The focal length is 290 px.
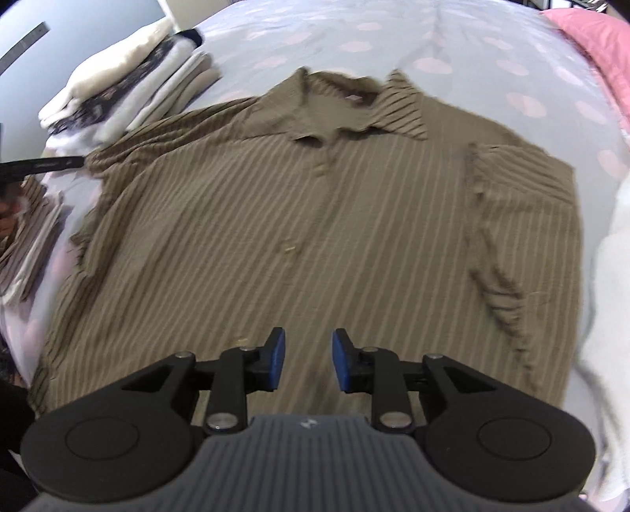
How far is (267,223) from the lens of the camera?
0.987 feet

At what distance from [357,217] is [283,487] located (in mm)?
260

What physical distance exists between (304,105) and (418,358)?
0.339m

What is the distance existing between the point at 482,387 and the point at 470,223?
22.6 cm

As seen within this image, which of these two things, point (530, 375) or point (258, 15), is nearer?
point (530, 375)

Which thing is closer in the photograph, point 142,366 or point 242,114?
point 142,366

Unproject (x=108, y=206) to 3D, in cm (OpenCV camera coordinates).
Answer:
(-29.6, -8.6, 35.6)

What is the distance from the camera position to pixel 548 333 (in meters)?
0.189

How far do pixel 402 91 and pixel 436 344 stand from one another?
31.6 centimetres

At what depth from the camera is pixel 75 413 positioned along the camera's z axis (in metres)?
0.046

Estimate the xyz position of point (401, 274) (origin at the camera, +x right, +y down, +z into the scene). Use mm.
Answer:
(79, 8, 246)

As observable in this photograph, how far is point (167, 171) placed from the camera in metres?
0.363

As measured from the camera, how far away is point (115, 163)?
37.1cm

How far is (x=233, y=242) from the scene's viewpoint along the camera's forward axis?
29.7 cm

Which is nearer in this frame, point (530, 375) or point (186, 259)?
point (530, 375)

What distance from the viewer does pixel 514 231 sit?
0.234 meters

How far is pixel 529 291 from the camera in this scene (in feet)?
0.681

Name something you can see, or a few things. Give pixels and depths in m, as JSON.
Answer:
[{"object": "bedsheet", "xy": [354, 43], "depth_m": 0.484}, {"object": "shirt", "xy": [307, 220], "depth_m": 0.292}]
